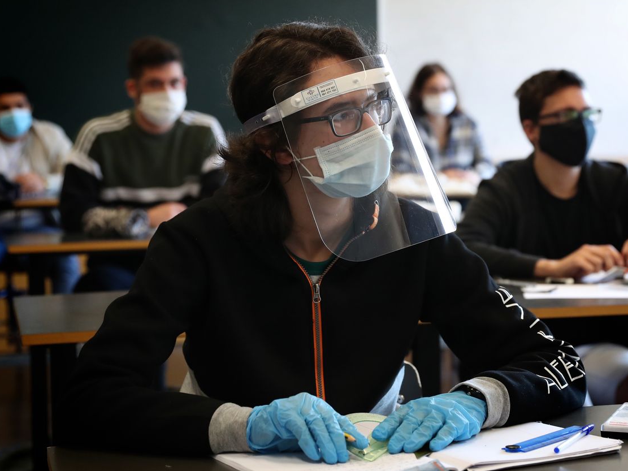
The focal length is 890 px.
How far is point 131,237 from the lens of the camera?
310cm

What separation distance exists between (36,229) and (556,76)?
9.03 ft

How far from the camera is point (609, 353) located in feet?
7.18

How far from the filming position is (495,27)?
5931 mm

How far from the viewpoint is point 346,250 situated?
1336 mm

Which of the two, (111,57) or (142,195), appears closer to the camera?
(142,195)

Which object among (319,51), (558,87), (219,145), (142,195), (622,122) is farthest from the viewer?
(622,122)

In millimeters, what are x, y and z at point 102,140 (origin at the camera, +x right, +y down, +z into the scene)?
(-869, -391, 3650)

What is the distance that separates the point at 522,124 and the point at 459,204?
166 centimetres

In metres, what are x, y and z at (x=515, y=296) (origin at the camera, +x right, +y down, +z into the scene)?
(0.48, 0.14, 2.11)

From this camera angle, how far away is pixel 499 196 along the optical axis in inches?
102

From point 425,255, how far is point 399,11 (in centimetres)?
466

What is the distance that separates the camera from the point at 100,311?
2.06m

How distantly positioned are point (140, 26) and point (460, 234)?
138 inches

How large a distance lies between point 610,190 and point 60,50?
3785mm

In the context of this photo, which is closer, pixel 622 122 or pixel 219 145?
pixel 219 145

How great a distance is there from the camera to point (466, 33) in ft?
19.3

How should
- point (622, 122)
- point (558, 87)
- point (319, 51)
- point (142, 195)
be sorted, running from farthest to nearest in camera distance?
point (622, 122), point (142, 195), point (558, 87), point (319, 51)

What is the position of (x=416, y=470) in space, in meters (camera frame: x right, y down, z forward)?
(0.11, 0.25, 0.94)

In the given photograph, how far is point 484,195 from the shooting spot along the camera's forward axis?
103 inches

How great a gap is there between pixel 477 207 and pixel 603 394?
2.33 ft

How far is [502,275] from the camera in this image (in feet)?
7.84

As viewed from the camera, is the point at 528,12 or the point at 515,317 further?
the point at 528,12
